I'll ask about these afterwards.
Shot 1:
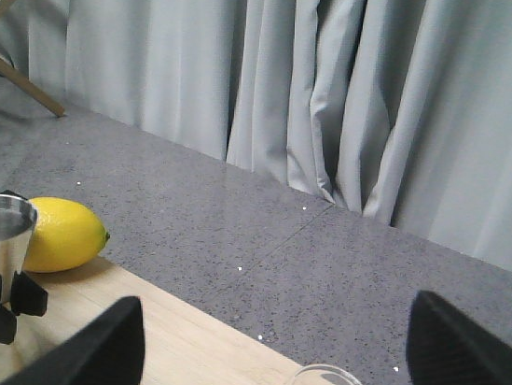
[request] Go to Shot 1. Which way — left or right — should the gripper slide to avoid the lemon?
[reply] right
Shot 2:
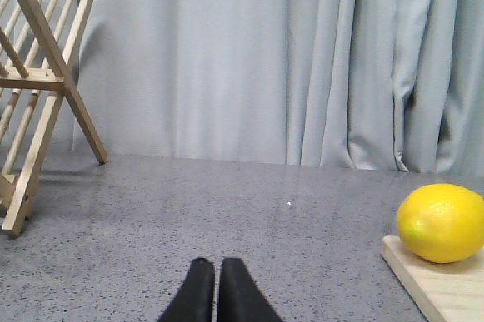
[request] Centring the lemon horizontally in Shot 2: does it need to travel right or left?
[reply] left
